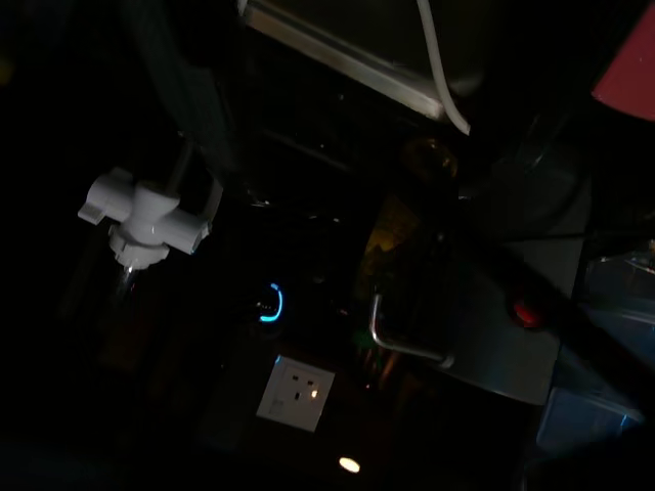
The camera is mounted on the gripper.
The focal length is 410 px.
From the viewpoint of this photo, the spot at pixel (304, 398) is 55.6 centimetres away.
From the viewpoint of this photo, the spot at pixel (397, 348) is 34.8 centimetres away.
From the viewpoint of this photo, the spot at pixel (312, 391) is 55.9 centimetres away.
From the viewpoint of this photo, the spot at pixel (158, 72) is 6.5 centimetres away.
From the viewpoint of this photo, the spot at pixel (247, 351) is 54.4 centimetres away.
